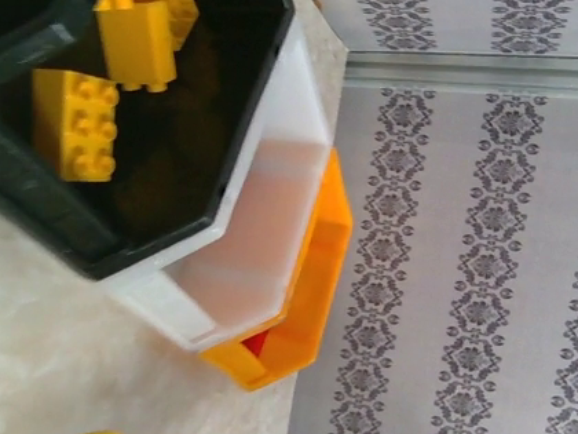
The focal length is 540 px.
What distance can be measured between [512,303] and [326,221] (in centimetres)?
31.1

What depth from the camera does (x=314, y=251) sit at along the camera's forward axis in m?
0.500

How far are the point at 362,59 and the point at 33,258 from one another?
566mm

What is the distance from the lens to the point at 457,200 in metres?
0.701

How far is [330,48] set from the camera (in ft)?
2.076

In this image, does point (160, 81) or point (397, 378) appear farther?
point (397, 378)

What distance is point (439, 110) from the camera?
2.352ft

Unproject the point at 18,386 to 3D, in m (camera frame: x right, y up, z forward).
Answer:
(-0.133, -0.083, 0.255)

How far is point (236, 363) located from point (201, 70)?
0.706 ft

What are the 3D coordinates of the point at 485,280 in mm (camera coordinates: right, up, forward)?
(247, -80, 683)

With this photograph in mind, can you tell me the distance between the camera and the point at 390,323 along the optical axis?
71.7 centimetres

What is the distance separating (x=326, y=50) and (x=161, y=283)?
0.416 meters

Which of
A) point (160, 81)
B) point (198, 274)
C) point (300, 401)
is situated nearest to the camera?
point (160, 81)

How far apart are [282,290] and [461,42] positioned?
0.435 meters

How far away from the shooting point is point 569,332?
64.5cm

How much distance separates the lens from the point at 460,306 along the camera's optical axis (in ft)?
2.263

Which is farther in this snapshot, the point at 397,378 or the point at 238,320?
the point at 397,378

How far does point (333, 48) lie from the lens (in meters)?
0.638

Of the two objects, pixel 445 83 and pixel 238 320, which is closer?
pixel 238 320

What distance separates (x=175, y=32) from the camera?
0.982 ft

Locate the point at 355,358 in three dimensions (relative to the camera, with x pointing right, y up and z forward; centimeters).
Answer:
(9.1, -19.4, 72.8)

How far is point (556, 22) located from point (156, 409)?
53.0 cm

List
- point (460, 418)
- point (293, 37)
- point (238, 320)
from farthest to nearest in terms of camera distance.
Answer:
point (460, 418)
point (238, 320)
point (293, 37)
